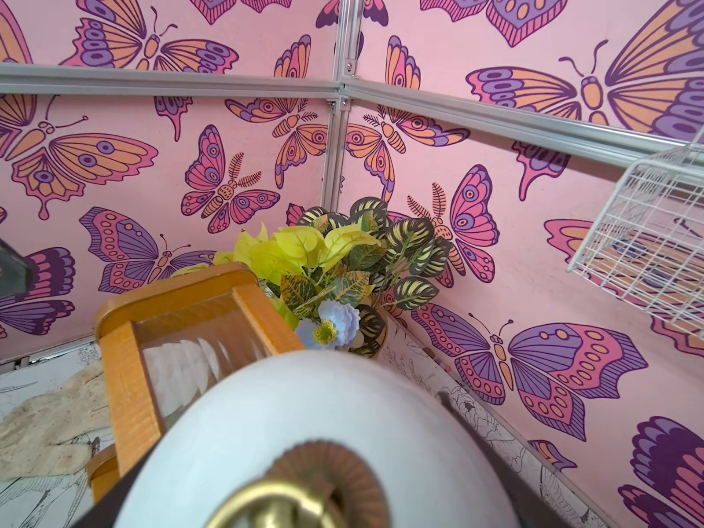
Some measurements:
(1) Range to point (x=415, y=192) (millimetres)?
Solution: Roughly 575mm.
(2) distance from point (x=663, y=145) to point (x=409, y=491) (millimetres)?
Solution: Roughly 429mm.
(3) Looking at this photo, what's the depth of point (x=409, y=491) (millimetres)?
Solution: Roughly 53mm.
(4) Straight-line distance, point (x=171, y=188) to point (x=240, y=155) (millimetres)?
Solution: Roughly 144mm.
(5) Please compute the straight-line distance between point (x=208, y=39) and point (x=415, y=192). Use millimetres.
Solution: Roughly 428mm.
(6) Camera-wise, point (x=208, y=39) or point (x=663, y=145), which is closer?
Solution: Point (x=663, y=145).
